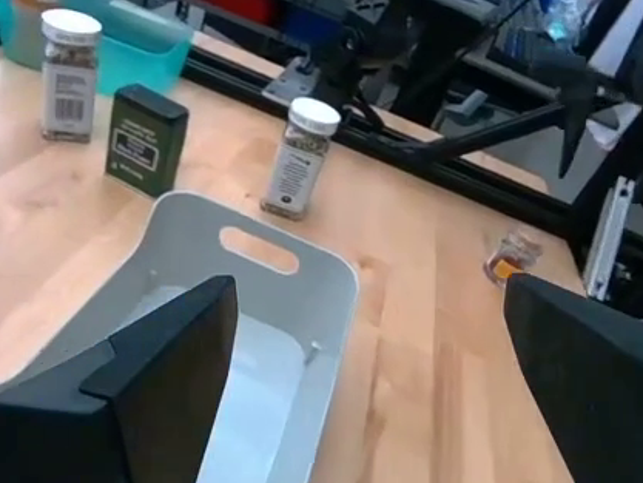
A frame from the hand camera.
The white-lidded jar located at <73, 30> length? 112 millimetres.
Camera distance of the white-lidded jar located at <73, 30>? 404 millimetres.
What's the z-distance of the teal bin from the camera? 511 millimetres.
